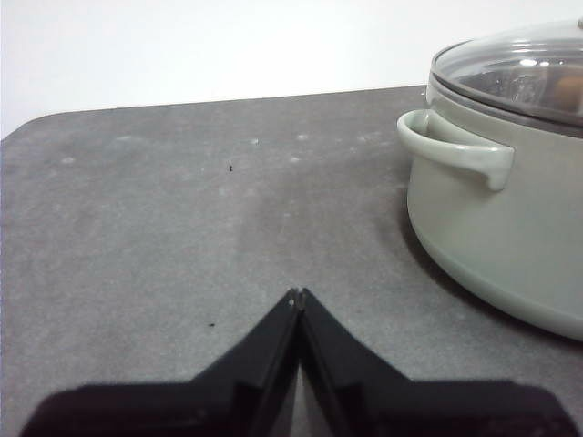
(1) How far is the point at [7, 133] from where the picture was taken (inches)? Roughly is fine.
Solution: 28 inches
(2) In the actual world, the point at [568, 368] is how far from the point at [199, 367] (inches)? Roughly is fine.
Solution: 9 inches
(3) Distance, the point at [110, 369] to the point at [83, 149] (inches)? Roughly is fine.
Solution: 15 inches
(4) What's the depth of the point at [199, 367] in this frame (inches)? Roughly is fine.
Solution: 10 inches
